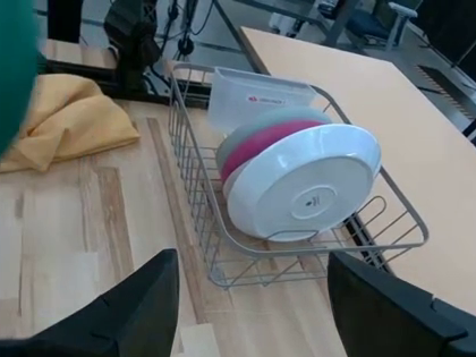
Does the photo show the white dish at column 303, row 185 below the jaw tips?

no

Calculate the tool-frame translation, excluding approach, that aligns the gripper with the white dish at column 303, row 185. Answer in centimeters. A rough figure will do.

9 right, 9 down

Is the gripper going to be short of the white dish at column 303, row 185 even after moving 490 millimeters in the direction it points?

no

